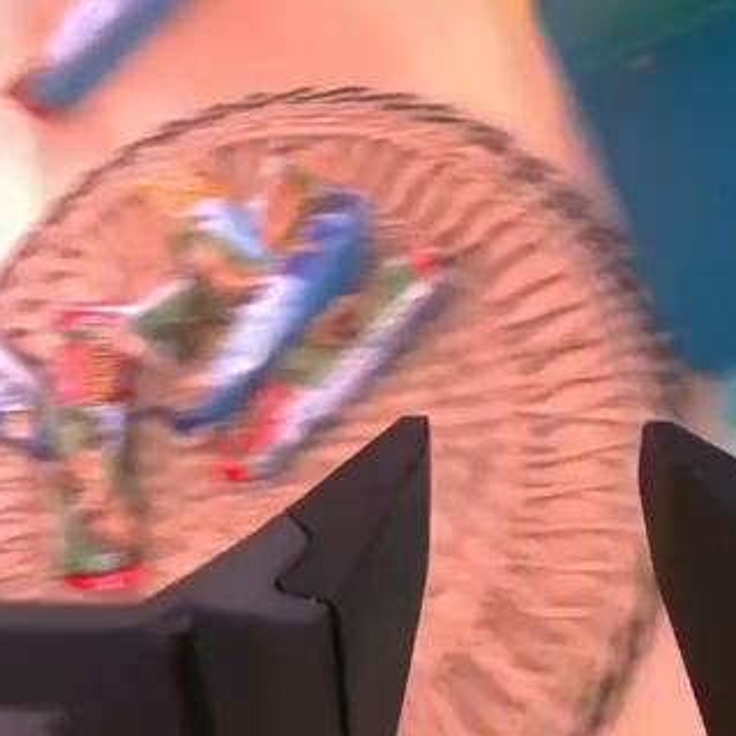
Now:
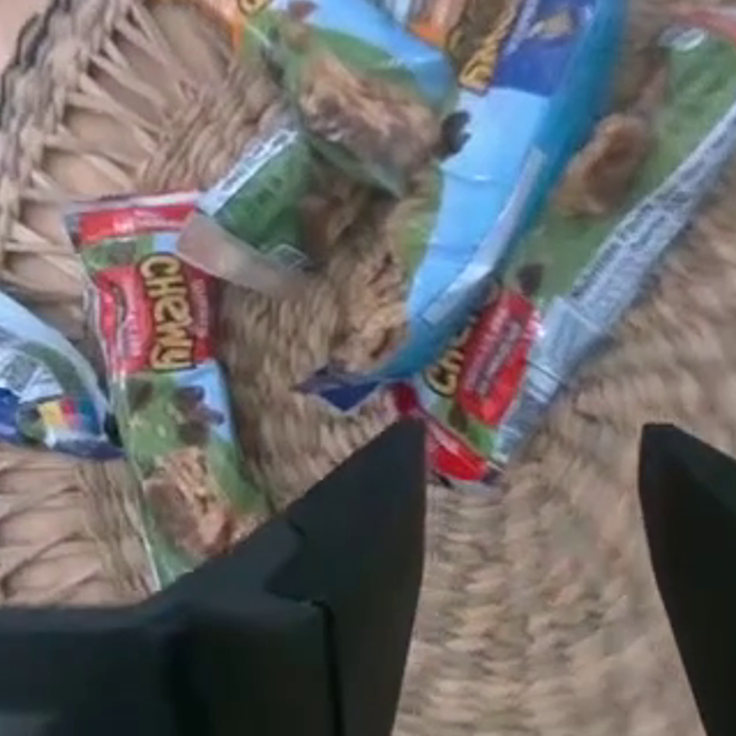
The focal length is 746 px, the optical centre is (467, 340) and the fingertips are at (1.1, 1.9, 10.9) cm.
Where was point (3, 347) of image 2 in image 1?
[0, 381]
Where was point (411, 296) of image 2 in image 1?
[213, 374]
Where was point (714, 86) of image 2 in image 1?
[400, 286]
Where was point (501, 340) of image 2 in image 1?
[271, 407]
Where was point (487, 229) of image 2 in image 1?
[259, 344]
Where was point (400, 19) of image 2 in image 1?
[253, 231]
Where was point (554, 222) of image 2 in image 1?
[311, 347]
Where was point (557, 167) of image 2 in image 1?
[307, 317]
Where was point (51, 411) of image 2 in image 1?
[20, 420]
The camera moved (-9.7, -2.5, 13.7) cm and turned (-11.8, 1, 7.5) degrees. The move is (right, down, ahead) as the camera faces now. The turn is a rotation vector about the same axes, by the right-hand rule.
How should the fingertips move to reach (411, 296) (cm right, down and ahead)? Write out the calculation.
In image 1: (213, 374)
Lens distortion: small
Without the rotation = (213, 374) rotated by (11.8, -1, -7.5) degrees = (193, 254)
Shift in x = 193 - 411 = -218 px
Pixels from centre = 193 - 467 = -274 px
Depth = (focal length * move right - pixels from centre * move ahead) / shift = (746 * (-9.7) - (-274) * 13.7) / (-218) = (-7236.2 - (-3753.8)) / (-218) = -3482.4 / (-218) = 16.0 cm
Right of the camera = (x - centre x) * depth / focal length = (411 - 467) * 16.0 / 746 = -1.2 cm
Down from the camera = (y - centre y) * depth / focal length = (296 - 340) * 16.0 / 746 = -0.9 cm
From the fingertips = (right, down, depth) - fingertips = (-1.2, -0.9, 16.0) - (1.1, 1.9, 10.9) = (-2.3, -2.8, 5.1) cm
Between the fingers? no
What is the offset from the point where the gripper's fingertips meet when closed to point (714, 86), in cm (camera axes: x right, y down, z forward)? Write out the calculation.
In image 1: (400, 286)
Lens distortion: small
Without the rotation = (400, 286) rotated by (11.8, -1, -7.5) degrees = (367, 138)
Shift in x = 367 - 714 = -347 px
Pixels from centre = 367 - 467 = -100 px
Depth = (focal length * move right - pixels from centre * move ahead) / shift = (746 * (-9.7) - (-100) * 13.7) / (-347) = (-7236.2 - (-1370)) / (-347) = -5866.2 / (-347) = 16.9 cm
Right of the camera = (x - centre x) * depth / focal length = (714 - 467) * 16.9 / 746 = 5.6 cm
Down from the camera = (y - centre y) * depth / focal length = (86 - 340) * 16.9 / 746 = -5.8 cm
From the fingertips = (right, down, depth) - fingertips = (5.6, -5.8, 16.9) - (1.1, 1.9, 10.9) = (4.5, -7.7, 6.0) cm
Between the fingers? no
